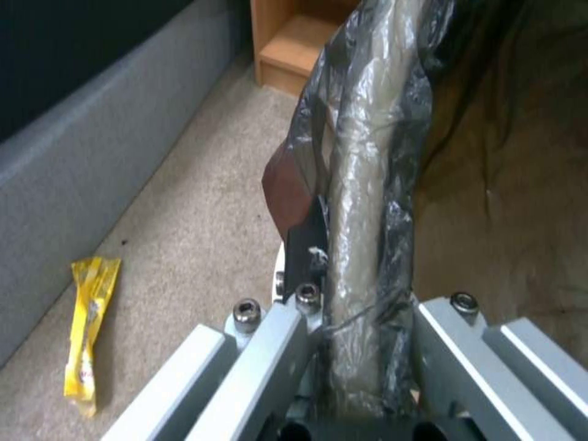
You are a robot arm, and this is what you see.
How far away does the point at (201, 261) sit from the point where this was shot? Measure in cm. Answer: It's roughly 47.6 centimeters from the lens.
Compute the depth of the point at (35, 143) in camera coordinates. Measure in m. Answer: 0.376 meters.
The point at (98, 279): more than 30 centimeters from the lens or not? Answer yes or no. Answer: Yes
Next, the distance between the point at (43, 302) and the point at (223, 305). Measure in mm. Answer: It's about 270 millimeters.
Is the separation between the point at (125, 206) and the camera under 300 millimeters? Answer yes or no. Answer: No
